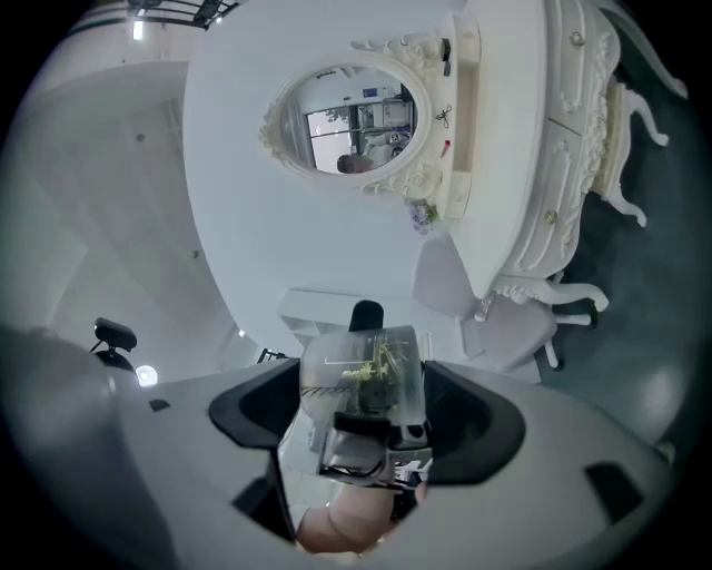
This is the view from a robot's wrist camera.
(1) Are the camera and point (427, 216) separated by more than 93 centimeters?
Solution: No.
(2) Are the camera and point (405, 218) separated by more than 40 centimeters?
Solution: Yes.
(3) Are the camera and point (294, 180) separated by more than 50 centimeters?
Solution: Yes.
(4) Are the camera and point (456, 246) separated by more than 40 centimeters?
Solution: Yes.
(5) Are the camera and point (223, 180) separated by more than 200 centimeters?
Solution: No.
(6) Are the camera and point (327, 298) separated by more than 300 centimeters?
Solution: No.
